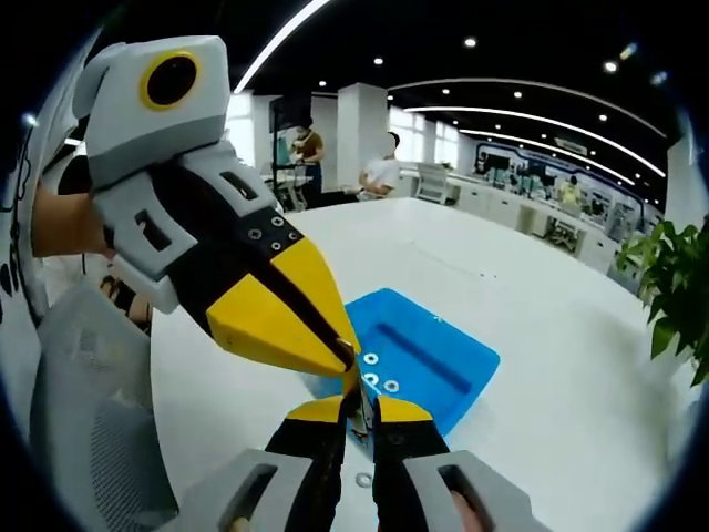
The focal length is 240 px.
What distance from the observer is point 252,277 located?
0.071 m

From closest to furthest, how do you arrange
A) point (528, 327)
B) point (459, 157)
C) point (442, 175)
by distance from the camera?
1. point (528, 327)
2. point (442, 175)
3. point (459, 157)

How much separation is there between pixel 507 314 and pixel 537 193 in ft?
15.425

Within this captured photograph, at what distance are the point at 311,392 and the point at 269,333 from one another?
18.3 centimetres

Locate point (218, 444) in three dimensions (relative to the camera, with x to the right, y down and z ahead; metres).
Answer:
(-0.130, 0.154, 0.148)

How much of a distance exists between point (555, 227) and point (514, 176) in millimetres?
1345

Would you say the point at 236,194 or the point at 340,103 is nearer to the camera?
the point at 236,194

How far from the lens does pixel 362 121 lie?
2872 mm

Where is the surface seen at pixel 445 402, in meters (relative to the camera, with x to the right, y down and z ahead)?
(0.089, 0.126, 0.203)

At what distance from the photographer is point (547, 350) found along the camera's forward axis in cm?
25.5

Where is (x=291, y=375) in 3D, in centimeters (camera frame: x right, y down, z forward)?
(-7.3, 10.4, 23.4)

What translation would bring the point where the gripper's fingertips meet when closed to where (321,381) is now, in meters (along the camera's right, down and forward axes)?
(-0.043, 0.046, 0.104)

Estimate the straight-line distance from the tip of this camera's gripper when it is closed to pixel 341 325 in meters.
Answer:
0.067

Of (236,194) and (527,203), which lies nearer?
(236,194)

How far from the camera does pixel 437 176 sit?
2357 millimetres

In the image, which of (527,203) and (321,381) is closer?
(321,381)

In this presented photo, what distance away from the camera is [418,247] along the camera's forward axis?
55.2cm

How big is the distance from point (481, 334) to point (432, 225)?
1.638 feet

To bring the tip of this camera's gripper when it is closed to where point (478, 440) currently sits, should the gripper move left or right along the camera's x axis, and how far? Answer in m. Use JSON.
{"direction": "right", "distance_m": 0.112}

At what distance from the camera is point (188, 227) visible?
0.068 m

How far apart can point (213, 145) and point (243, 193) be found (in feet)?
0.126

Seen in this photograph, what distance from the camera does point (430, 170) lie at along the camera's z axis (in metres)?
2.386

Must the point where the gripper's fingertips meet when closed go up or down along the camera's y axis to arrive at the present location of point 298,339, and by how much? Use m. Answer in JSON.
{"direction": "up", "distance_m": 0.043}

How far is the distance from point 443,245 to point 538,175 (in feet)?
15.316

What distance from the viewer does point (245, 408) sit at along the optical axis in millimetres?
190

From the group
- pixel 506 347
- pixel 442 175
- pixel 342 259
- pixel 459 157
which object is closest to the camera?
pixel 506 347

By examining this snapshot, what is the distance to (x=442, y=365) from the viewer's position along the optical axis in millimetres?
240
